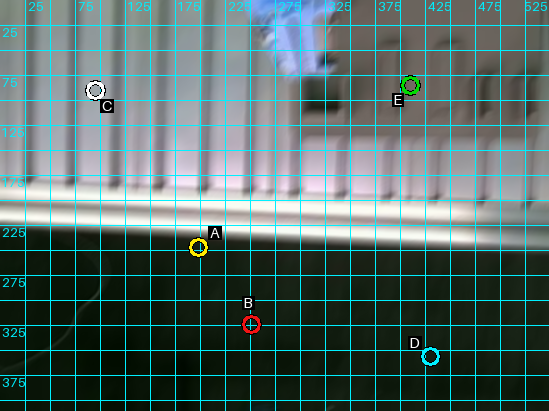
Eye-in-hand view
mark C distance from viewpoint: 1.6 ft.
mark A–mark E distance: 3.2 ft.
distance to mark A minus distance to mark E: 2.9 ft.
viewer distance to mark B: 4.3 ft.
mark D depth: 4.2 ft.
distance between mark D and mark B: 1.4 ft.
